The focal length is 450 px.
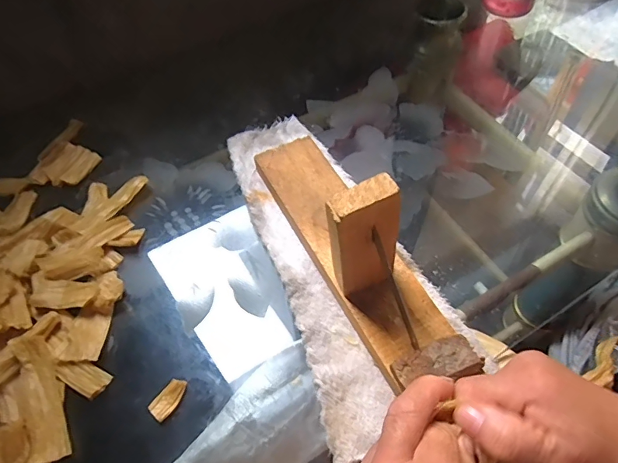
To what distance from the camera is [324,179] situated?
41.4 centimetres

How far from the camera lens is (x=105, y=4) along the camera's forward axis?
50.0 centimetres

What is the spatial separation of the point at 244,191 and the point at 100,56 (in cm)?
24.1

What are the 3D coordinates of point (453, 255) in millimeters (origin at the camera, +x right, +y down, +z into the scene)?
(252, 43, 784)

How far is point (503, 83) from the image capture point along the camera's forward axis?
708 millimetres

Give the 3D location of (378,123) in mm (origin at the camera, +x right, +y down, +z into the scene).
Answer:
(74, -114, 487)

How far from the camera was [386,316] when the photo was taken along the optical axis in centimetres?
33.2

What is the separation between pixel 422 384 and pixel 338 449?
95 millimetres

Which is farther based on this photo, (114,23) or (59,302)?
(114,23)

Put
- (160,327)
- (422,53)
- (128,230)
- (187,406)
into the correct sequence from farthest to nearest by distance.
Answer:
1. (422,53)
2. (128,230)
3. (160,327)
4. (187,406)

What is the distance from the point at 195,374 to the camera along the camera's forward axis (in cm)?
33.7

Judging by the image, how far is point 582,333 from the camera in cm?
63.5

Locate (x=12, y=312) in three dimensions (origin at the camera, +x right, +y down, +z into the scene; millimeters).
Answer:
(-231, 64, 362)

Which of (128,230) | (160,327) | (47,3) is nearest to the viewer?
(160,327)

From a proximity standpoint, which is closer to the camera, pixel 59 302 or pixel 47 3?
pixel 59 302

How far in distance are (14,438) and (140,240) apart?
17.5cm

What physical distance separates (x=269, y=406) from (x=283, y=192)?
186 millimetres

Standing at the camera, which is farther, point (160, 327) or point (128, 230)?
point (128, 230)

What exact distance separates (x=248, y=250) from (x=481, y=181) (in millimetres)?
229

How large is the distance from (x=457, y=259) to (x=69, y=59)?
62.7 centimetres

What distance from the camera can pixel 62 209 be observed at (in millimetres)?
424

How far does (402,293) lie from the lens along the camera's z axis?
0.34 meters

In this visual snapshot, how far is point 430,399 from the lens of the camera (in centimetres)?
23.3
